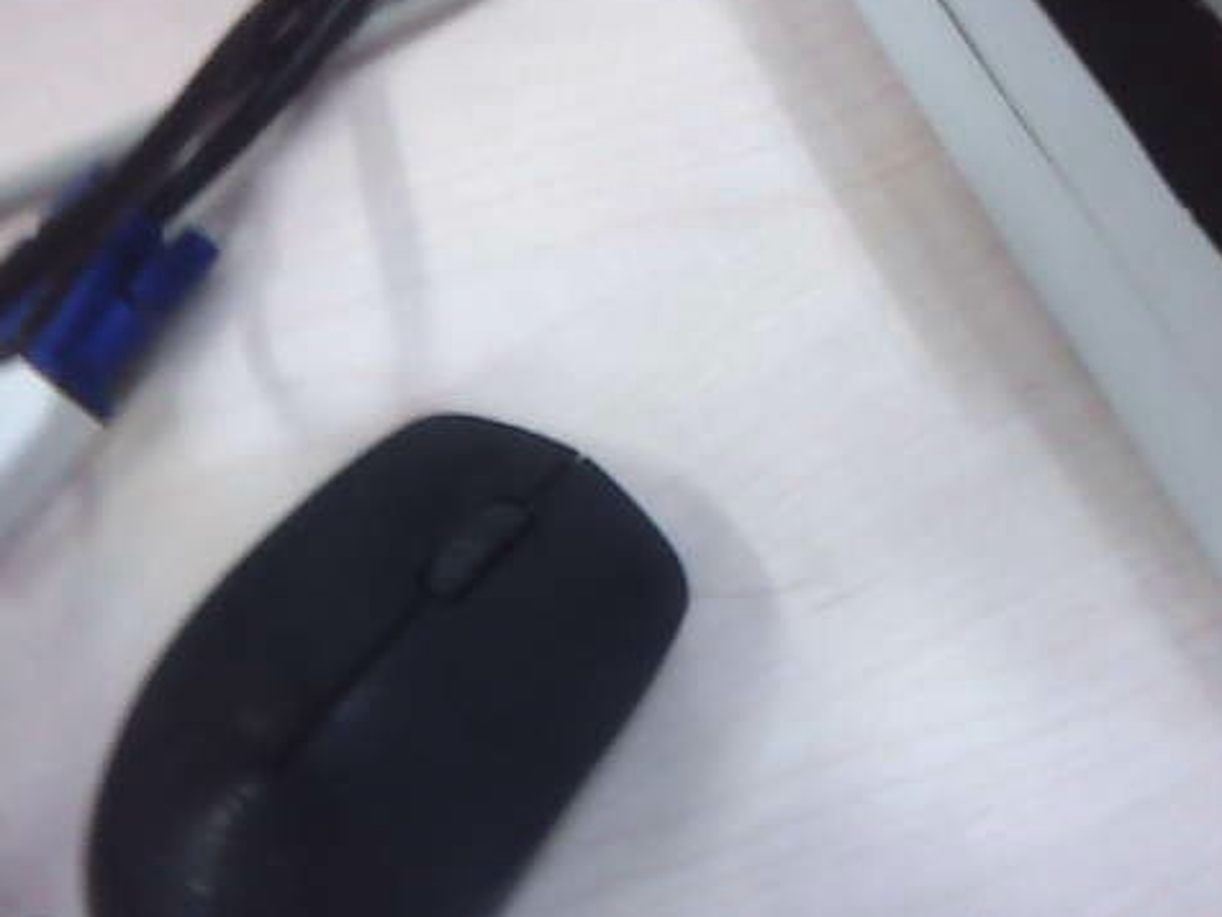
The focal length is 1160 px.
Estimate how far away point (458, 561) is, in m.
0.164
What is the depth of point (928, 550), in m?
0.185
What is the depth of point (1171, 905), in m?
0.163
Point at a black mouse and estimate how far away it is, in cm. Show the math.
Position in the image: (352, 746)
Endpoints: (185, 625), (530, 853)
Size in pixels = sqrt((530 - 185)**2 + (853 - 625)**2) = 414 px
Physical size ~ 5.8 cm
Depth = focal length * physical size / size in pixels = 1160 * 5.8 / 414 = 16.3 cm
